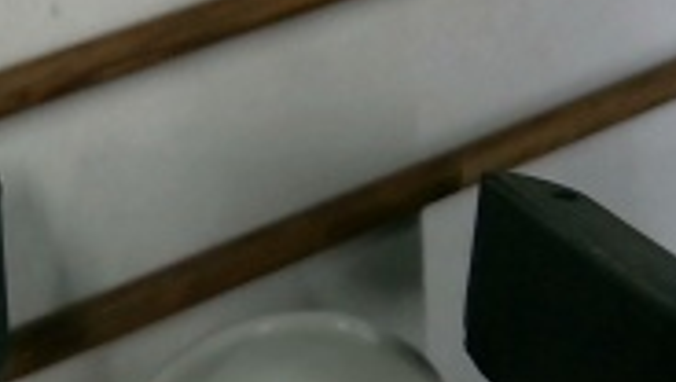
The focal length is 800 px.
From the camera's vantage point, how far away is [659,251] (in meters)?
0.08

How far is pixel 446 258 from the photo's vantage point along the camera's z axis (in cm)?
12.1

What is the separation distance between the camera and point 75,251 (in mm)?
106

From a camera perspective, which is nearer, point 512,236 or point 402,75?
point 512,236

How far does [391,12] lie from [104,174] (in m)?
0.04

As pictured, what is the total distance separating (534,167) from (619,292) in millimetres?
48

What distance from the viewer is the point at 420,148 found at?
0.12 metres

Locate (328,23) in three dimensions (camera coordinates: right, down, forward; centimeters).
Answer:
(-0.2, -2.3, 11.0)

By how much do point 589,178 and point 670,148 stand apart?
1.3cm

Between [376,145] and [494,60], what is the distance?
0.066 feet

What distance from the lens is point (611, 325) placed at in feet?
0.25

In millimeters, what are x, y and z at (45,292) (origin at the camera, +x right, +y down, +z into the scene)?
(-40, 14, 106)

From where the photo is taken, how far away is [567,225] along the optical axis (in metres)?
0.08

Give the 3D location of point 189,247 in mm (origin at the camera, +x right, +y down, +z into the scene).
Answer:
(-21, 8, 110)

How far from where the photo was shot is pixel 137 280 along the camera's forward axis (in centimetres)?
10.9

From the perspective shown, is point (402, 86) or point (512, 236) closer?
point (512, 236)

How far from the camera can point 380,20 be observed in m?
0.11

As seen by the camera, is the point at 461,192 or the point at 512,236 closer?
the point at 512,236

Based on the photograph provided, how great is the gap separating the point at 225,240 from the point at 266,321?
0.03 meters

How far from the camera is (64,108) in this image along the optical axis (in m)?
0.10
